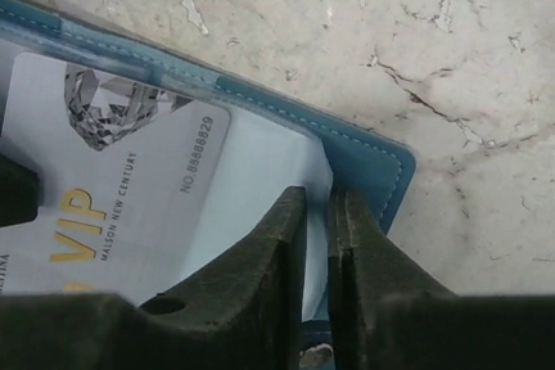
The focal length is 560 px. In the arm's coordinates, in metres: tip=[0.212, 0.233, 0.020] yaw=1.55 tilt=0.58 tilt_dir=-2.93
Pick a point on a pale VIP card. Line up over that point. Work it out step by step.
Pale VIP card: at (116, 140)
Spot straight below the gripper: (321, 196)
Offset right in the image ≈ -0.054 m
Offset up in the image ≈ 0.016 m
Image right, in the arm's axes = (cos(yaw), sin(yaw)) = (cos(1.55), sin(1.55)) = (0.021, 1.000)
Image up, in the arm's axes = (-sin(yaw), cos(yaw)) = (-1.000, 0.021)
Move = offset right * image right + offset up * image up = -0.054 * (0.021, 1.000) + 0.016 * (-1.000, 0.021) = (-0.017, -0.054) m
Goal = tip + move = (0.212, 0.233) + (-0.017, -0.054) = (0.195, 0.179) m
Length of the move = sqrt((-0.017)^2 + (-0.054)^2) = 0.057 m
Lined up to begin with (within 0.02 m)? 0.057 >= 0.02, so no
